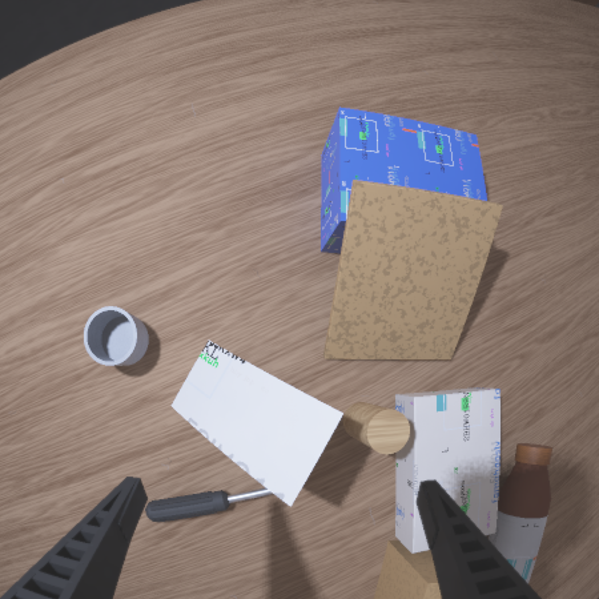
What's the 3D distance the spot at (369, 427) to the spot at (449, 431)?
About 6.6 cm.
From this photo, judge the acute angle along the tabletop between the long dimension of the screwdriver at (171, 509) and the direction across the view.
About 12°.
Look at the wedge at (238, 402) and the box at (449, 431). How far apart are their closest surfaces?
About 5.9 cm.
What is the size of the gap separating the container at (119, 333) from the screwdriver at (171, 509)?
About 9.2 cm.
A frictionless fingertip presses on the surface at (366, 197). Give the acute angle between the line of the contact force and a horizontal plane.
About 50°.
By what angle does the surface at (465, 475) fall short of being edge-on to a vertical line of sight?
About 90°.
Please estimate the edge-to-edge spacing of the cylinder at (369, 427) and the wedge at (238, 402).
About 2.4 cm.
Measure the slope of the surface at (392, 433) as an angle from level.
About 0°.
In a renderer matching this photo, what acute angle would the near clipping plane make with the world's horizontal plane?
About 13°.
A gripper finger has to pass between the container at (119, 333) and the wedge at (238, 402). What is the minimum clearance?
About 3.3 cm.
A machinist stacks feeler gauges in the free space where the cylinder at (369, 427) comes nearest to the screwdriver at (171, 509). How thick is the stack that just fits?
About 4.7 cm.
